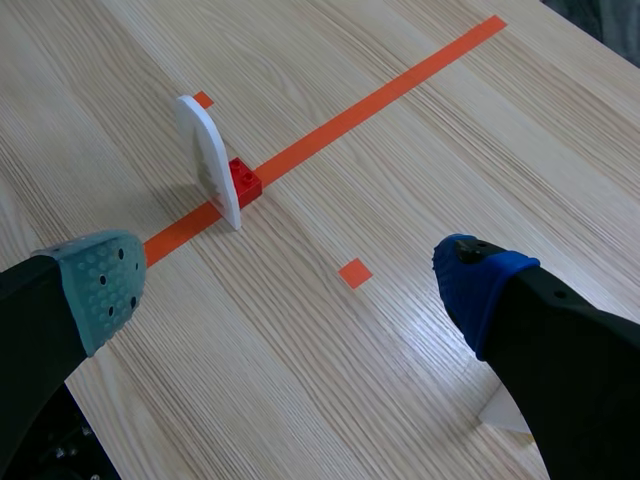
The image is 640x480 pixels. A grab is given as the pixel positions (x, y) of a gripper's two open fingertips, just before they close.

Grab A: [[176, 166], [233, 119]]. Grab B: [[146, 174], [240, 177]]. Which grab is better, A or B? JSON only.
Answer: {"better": "A", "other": "slips"}

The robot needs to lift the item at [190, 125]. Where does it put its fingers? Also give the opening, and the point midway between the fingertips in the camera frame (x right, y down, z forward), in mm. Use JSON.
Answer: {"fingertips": [[186, 156], [226, 129]], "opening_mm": 32, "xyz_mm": [-76, -61, 250]}

